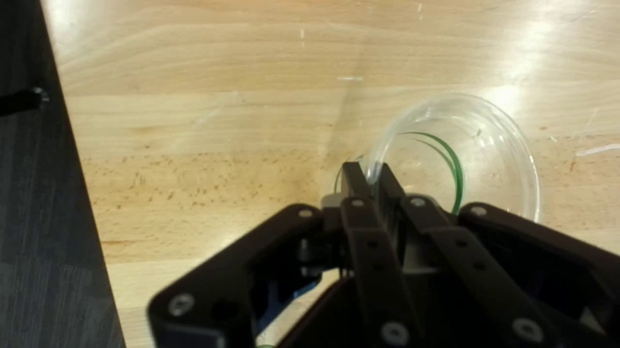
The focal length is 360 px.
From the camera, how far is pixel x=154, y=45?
226 mm

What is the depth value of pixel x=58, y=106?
1002 mm

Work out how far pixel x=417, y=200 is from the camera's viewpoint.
126 mm

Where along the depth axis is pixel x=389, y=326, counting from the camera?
68 mm

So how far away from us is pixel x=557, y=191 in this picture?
272 mm

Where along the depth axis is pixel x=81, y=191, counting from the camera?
1077 mm

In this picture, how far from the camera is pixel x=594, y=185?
272 mm

